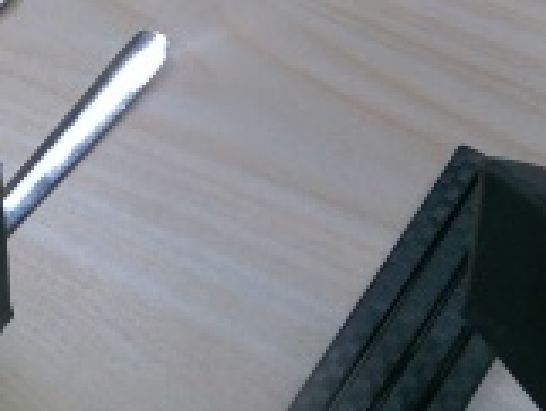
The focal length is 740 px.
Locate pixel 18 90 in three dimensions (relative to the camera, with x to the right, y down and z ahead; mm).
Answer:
(-59, -27, 164)

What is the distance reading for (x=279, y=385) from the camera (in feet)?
0.443

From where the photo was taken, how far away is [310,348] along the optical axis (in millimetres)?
138

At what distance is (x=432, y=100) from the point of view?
16.4 cm

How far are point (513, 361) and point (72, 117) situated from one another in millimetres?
104

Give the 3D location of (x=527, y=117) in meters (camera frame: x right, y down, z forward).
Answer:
(0.053, -0.019, 0.162)

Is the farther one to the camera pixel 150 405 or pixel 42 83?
pixel 42 83

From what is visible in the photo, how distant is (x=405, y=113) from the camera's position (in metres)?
0.162

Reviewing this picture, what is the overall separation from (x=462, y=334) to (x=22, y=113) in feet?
0.336

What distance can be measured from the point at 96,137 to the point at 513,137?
8.8 centimetres

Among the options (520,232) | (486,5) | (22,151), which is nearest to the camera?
(520,232)

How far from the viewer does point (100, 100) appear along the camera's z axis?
6.31 inches

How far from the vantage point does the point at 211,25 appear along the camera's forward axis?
173mm

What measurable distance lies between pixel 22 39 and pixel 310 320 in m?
0.096

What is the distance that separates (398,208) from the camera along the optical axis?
15.2 cm

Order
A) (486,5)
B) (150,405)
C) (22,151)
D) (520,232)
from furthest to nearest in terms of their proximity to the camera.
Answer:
(486,5) → (22,151) → (150,405) → (520,232)

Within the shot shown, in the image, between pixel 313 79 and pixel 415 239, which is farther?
pixel 313 79

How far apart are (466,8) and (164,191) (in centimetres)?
8.3

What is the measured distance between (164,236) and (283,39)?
5.6 cm

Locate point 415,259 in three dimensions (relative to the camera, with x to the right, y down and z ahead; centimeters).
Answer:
(2.6, 1.0, 14.2)

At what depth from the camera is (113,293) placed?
142 mm

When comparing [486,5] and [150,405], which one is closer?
[150,405]

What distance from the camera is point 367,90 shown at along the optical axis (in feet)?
0.541
